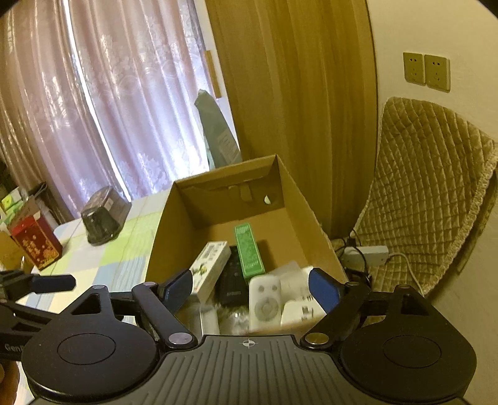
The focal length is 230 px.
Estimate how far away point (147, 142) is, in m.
1.388
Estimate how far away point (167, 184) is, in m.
1.577
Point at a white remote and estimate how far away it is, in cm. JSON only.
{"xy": [265, 300], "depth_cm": 26.2}
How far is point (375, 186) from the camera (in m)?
0.700
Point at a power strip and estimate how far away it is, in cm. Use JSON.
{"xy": [376, 255], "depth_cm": 66.6}
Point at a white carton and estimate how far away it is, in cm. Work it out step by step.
Location: (206, 269)
Edges: (194, 262), (220, 275)
Size in pixels = √((220 - 194)² + (275 - 262)²) = 29 px
True size ≈ 4.5 cm
Distance from the camera = focal length · true size / size in pixels = 230 · 4.5 / 29 = 35.7 cm
